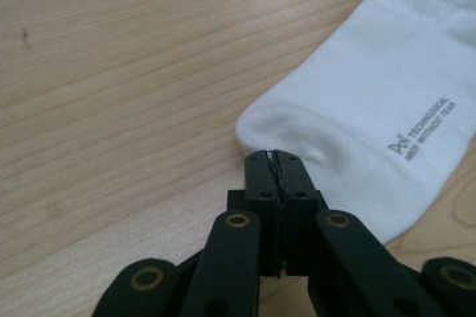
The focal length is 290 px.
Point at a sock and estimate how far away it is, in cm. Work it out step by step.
Pixel: (377, 110)
Endpoints: (327, 39), (467, 144)
Apparent size = √((467 - 327)² + (144 - 39)²) = 175 px
Physical size ≈ 8.0 cm
Distance from the camera = focal length × physical size / apparent size = 290 × 8.0 / 175 = 13.3 cm
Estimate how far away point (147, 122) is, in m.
0.130
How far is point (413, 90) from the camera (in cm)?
13.4
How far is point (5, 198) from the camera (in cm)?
11.6
